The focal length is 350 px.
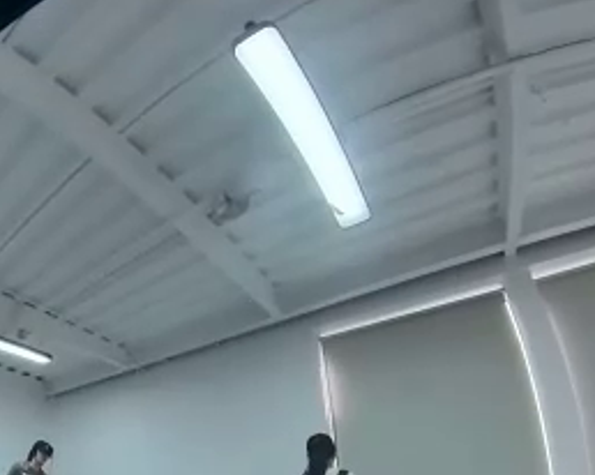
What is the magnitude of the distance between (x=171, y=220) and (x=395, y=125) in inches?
61.19

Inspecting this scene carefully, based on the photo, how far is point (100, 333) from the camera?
3.560m

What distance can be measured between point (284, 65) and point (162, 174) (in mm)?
1121

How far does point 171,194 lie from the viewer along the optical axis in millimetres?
2321

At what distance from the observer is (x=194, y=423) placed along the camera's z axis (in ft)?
10.877

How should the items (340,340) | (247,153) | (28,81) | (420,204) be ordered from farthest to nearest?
(340,340) → (420,204) → (247,153) → (28,81)

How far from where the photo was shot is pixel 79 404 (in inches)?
156.95

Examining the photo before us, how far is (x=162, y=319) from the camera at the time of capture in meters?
3.605

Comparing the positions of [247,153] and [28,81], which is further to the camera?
[247,153]

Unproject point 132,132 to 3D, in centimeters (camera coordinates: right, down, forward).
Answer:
(-92.7, -69.2, 205.6)

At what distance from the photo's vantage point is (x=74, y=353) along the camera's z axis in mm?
3821

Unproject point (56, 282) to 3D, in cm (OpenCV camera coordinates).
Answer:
(-221.1, 28.9, 278.3)

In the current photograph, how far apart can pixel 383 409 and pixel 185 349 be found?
2.168m

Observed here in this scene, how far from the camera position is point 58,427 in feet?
12.692

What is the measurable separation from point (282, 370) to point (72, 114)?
282.5 centimetres

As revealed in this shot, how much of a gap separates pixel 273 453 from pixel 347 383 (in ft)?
3.120

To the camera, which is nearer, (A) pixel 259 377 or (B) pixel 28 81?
(B) pixel 28 81

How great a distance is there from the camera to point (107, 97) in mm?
1860

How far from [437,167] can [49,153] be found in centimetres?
261.8

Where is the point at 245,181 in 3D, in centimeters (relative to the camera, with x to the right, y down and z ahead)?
(-33.9, -39.2, 253.7)

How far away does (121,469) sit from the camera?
320.6cm

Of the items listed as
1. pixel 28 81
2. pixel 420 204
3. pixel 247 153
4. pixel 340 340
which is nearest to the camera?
pixel 28 81

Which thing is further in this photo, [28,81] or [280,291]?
[280,291]
